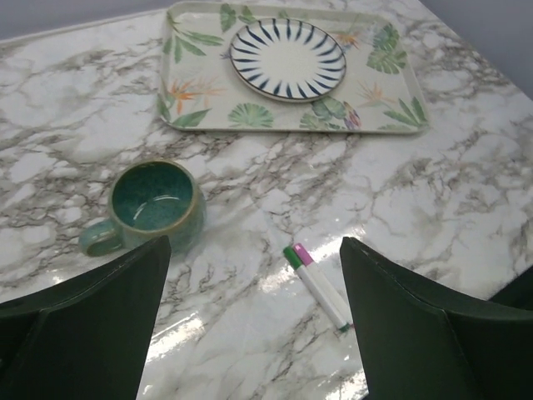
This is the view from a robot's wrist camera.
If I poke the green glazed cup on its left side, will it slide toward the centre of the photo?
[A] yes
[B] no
A
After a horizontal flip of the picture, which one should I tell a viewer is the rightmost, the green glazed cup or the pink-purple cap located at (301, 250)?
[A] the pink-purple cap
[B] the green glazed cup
B
